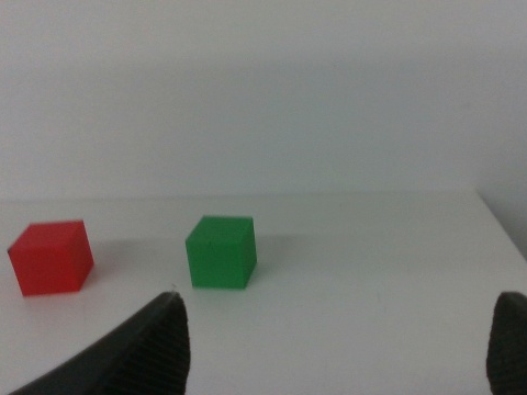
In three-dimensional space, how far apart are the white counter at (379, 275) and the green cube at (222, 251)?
15.0 cm
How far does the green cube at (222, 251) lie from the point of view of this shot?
44.7 cm
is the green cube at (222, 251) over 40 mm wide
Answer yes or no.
yes
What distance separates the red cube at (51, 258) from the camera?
45.0 cm
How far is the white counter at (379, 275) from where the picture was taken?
47.3 cm
